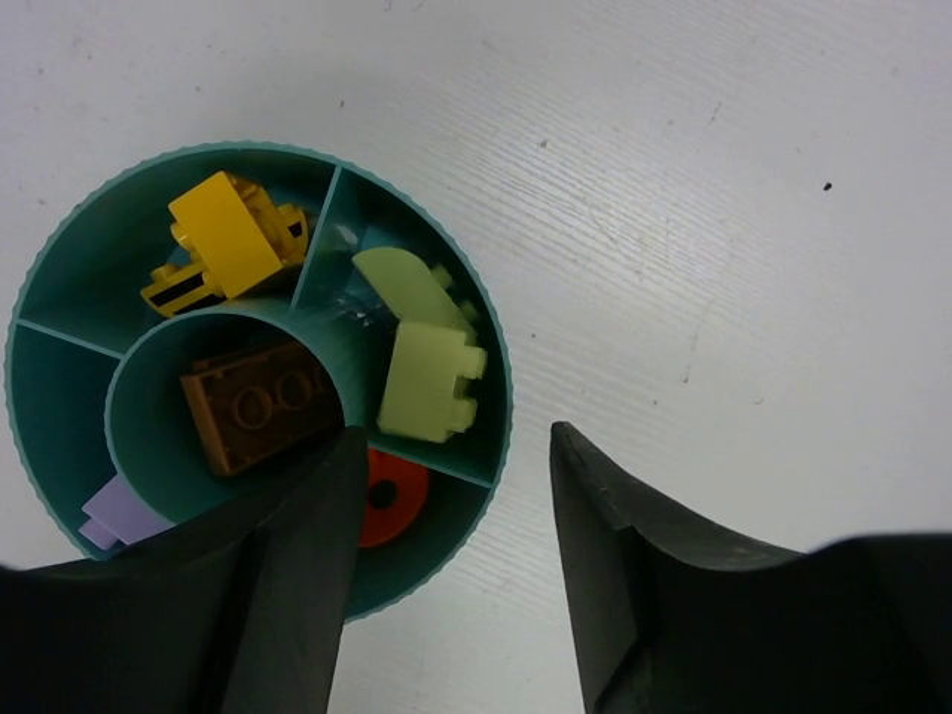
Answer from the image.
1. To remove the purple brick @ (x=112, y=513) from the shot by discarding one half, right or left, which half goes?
left
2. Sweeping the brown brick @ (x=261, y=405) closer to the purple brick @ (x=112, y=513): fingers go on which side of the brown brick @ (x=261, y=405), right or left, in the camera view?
right
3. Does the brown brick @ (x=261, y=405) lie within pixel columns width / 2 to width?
no
